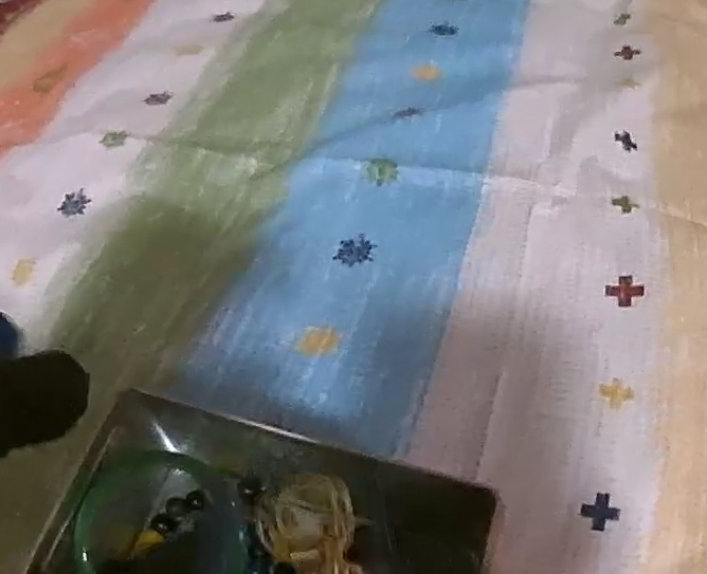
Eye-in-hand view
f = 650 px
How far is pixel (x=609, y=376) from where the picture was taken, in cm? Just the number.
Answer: 27.7
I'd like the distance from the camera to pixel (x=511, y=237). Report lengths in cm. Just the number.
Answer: 33.5
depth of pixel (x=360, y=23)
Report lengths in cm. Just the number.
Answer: 48.7
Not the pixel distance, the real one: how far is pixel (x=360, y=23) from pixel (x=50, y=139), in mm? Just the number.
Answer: 254
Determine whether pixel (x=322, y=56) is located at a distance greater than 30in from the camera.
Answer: No.
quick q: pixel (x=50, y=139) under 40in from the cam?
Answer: Yes.
